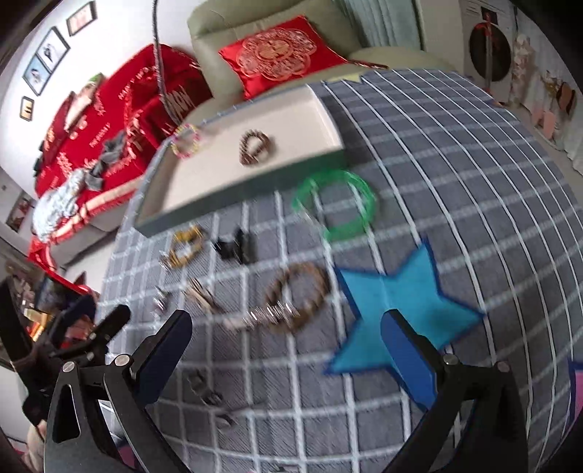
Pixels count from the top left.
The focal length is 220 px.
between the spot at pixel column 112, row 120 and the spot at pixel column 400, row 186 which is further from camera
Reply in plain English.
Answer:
Farther: the spot at pixel column 112, row 120
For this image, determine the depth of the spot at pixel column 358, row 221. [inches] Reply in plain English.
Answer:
About 7.5 inches.
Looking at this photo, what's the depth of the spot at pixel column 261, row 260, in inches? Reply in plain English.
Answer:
It's roughly 8.2 inches from the lens.
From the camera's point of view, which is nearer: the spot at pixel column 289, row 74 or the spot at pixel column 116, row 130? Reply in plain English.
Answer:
The spot at pixel column 289, row 74, by the look of it.
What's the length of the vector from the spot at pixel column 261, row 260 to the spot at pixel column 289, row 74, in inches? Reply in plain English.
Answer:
Looks like 30.2 inches.
